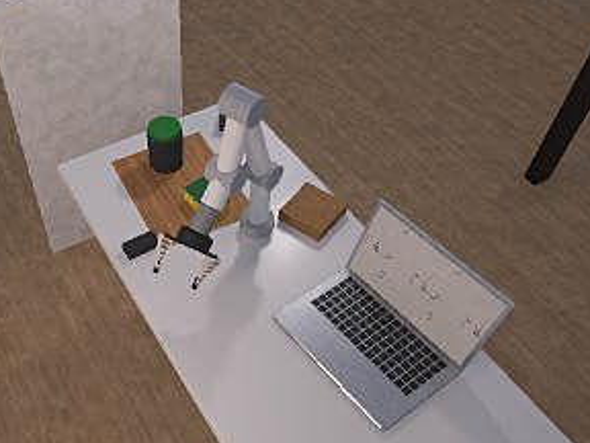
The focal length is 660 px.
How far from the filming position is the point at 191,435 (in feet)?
6.439

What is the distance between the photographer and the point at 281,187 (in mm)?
1632

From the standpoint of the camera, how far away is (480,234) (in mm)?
2628

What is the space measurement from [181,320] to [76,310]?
1.001 meters

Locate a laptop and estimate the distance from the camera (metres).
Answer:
(394,318), 1.402 metres

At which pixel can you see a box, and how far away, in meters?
(312,212), 1.545 meters

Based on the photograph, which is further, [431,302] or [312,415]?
[431,302]

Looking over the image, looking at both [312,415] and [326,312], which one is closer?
[312,415]

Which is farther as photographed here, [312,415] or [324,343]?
[324,343]

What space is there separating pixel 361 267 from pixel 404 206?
4.211 feet

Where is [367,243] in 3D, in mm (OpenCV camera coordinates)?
(145, 46, 1413)

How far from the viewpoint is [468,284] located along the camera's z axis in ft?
4.189

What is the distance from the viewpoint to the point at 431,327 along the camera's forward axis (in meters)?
1.360

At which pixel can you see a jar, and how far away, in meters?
[164, 144], 1.543 meters

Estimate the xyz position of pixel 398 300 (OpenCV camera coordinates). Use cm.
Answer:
(20.4, 16.1, 139.8)

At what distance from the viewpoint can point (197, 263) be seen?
1453mm

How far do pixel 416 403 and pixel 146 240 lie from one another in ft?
2.129

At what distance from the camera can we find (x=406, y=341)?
4.493 ft

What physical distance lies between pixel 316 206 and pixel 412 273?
0.303m

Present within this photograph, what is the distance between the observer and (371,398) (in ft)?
4.191
